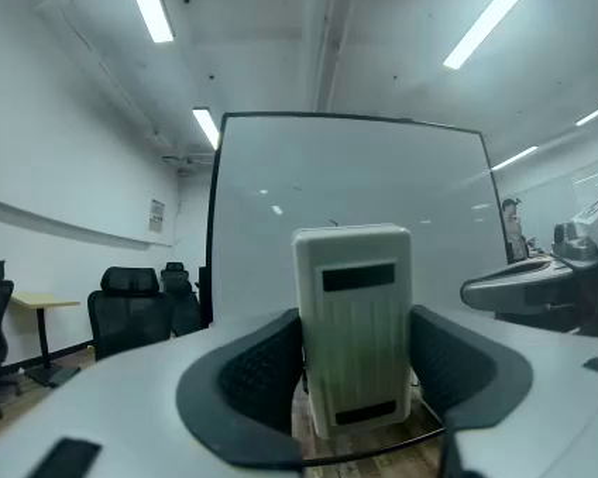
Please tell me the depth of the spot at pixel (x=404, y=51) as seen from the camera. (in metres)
1.91 metres
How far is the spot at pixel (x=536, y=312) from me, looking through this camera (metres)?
0.10 metres
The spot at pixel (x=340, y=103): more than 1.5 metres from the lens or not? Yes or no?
yes
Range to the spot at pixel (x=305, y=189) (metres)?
0.75 metres
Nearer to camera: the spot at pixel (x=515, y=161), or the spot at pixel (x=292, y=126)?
the spot at pixel (x=292, y=126)
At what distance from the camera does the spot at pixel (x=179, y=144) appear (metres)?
3.93 metres
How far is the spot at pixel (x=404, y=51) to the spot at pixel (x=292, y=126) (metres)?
2.67 metres
